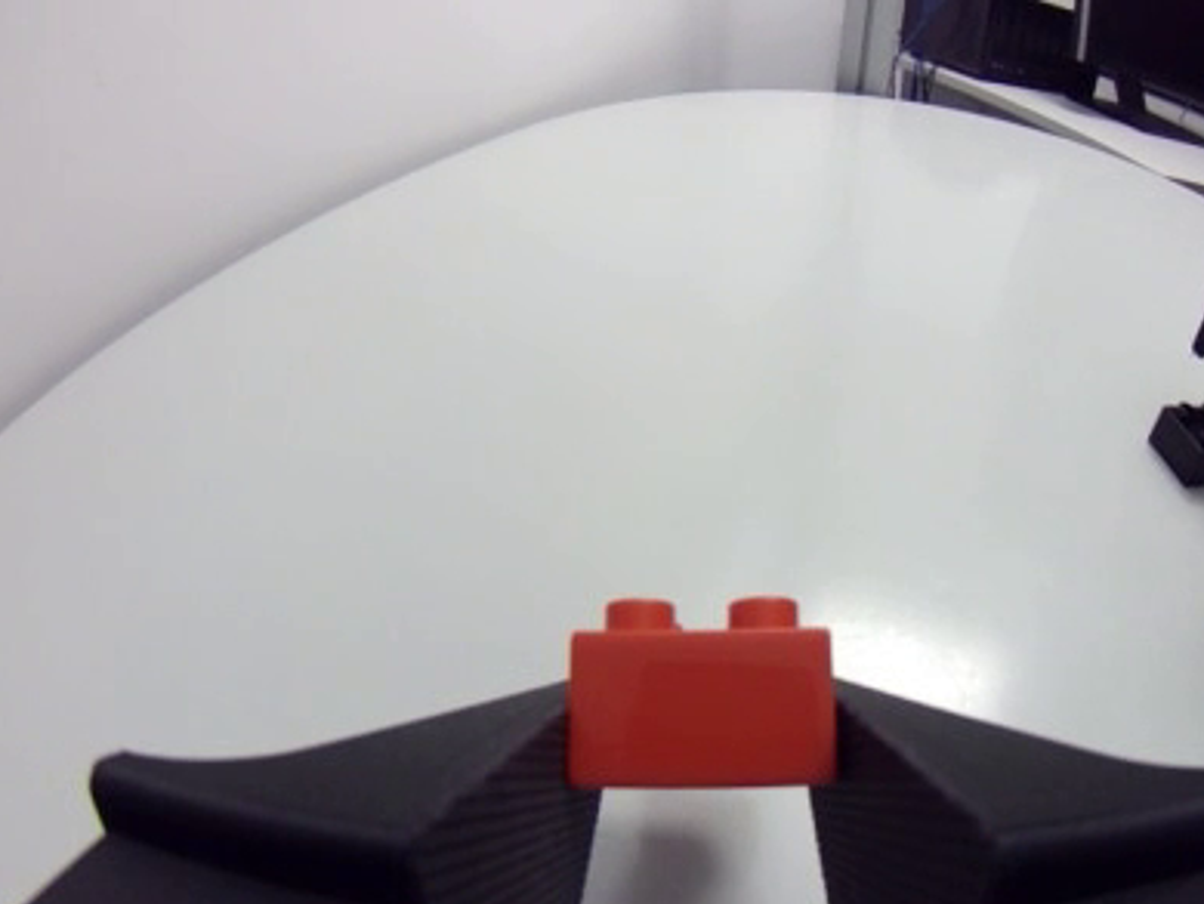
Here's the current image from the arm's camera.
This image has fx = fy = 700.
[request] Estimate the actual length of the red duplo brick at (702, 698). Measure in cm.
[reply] 3.4 centimetres
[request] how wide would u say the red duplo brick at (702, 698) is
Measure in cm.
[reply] 2.0 centimetres
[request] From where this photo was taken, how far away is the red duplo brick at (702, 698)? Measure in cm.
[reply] 8.6 centimetres
